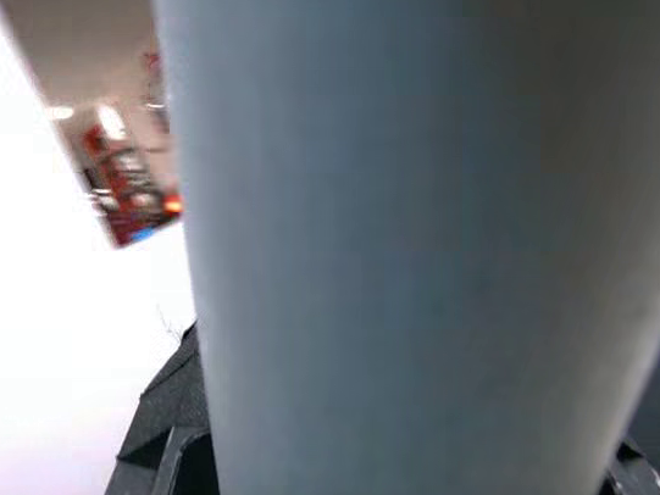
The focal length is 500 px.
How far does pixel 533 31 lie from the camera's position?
0.04 m

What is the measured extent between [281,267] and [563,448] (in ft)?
0.13

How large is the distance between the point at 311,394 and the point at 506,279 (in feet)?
0.08

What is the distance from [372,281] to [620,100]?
2.6 cm

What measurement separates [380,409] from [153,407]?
0.118 ft

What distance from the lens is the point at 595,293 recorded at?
4.8cm

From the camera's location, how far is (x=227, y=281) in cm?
5.3

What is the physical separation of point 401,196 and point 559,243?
15mm

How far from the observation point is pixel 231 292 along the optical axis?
0.05 m

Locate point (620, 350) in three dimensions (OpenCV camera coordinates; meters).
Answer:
(0.030, 0.011, 0.053)

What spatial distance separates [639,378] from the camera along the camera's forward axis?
5.9cm

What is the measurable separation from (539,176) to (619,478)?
0.153 ft

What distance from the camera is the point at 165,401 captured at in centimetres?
7.1

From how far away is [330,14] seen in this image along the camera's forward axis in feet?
0.12

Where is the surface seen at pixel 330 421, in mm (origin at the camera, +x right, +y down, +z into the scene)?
(0, 19, 55)

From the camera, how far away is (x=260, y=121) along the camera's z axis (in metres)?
0.04

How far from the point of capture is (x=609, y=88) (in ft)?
0.13

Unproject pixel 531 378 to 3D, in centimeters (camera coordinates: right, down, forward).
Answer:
(2.1, 1.3, 5.2)
